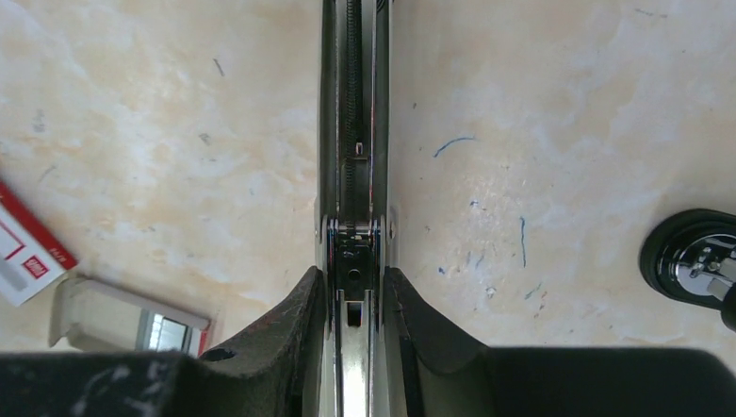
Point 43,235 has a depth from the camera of 198 mm.
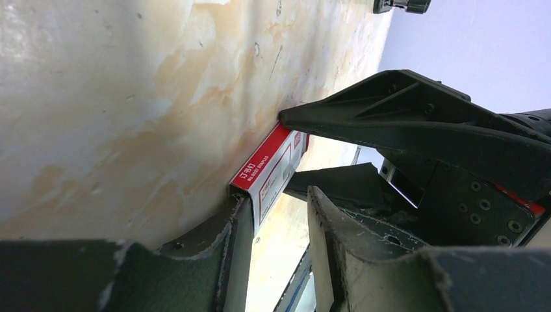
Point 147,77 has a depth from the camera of 71 mm.
